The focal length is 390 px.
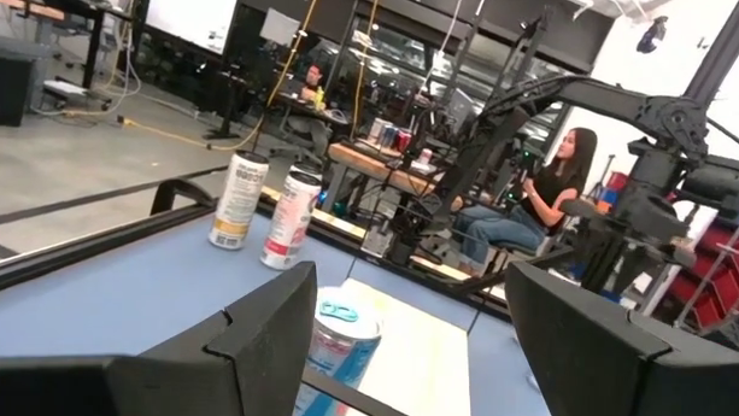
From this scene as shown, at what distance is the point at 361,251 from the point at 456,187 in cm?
23.0

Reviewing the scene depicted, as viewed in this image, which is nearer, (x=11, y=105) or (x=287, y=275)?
(x=287, y=275)

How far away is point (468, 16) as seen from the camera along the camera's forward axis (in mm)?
4293

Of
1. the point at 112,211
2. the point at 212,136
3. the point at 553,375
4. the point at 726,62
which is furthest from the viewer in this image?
the point at 212,136

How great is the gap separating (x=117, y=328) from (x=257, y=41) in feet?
13.072

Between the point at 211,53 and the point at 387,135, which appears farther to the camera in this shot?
the point at 211,53

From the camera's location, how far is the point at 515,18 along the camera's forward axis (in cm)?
433.2

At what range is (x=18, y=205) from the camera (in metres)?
1.951

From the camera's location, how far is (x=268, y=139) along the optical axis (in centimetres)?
420.1

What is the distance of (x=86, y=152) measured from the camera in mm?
2856

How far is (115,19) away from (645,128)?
449.2cm

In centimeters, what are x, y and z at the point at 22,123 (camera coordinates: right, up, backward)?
(-257.7, 62.7, -291.4)

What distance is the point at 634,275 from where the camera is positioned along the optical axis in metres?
0.532

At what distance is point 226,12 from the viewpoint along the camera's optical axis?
357.3cm

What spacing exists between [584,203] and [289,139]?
3.830m

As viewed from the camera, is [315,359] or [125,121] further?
[125,121]

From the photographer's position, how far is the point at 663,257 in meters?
0.512

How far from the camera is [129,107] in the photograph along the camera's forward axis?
4190 mm

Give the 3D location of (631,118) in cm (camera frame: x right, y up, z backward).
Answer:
(36.8, 12.6, -53.9)

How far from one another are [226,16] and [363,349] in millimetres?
4042

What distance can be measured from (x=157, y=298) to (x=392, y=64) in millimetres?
4183

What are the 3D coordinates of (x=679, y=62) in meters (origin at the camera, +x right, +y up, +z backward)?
(3.115, 1.467, -3.837)

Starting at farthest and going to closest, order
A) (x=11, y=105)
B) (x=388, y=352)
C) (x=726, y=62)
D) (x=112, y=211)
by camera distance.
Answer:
(x=11, y=105)
(x=112, y=211)
(x=726, y=62)
(x=388, y=352)
